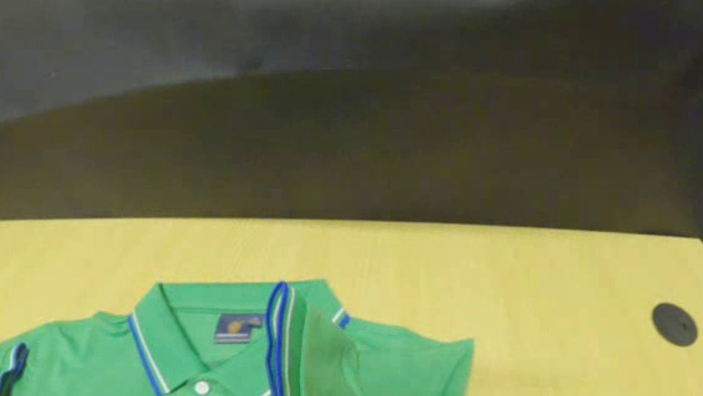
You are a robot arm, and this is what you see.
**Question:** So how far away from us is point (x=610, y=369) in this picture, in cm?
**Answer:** 22.1

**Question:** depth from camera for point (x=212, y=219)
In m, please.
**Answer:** 0.410

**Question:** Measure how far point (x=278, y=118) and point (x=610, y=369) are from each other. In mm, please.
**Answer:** 343

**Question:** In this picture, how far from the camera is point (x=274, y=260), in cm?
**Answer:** 34.5

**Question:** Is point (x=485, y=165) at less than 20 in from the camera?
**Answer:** Yes.

